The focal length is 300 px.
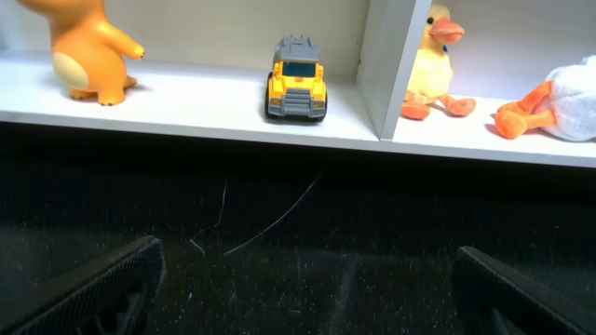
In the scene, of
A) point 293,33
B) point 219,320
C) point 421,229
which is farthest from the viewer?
point 293,33

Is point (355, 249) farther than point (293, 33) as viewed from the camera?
No

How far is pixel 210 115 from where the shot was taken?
0.313m

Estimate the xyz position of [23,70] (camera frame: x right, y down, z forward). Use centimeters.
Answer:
(-34.0, -12.5, 38.0)

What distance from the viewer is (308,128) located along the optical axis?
0.304 metres

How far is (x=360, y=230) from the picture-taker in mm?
320

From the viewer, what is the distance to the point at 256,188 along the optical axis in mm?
367

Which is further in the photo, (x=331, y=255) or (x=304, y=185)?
(x=304, y=185)

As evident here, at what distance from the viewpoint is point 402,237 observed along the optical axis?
0.315 meters

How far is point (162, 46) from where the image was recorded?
0.438 m

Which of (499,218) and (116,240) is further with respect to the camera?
(499,218)

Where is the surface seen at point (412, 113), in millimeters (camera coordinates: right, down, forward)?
(135, -62, 338)

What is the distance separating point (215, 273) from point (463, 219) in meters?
0.278

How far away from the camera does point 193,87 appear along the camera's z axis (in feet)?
1.227

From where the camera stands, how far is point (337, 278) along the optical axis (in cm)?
26.7

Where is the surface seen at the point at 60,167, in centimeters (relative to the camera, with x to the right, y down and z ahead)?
(-29.0, 0.0, 37.5)

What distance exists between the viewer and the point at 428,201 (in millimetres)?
368

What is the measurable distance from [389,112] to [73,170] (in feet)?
1.238

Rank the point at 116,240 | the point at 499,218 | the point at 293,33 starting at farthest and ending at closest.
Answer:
the point at 293,33 → the point at 499,218 → the point at 116,240

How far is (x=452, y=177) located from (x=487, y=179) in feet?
0.169

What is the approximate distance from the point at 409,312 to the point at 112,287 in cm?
23.8

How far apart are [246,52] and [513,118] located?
13.45 inches

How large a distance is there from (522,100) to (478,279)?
0.333 metres
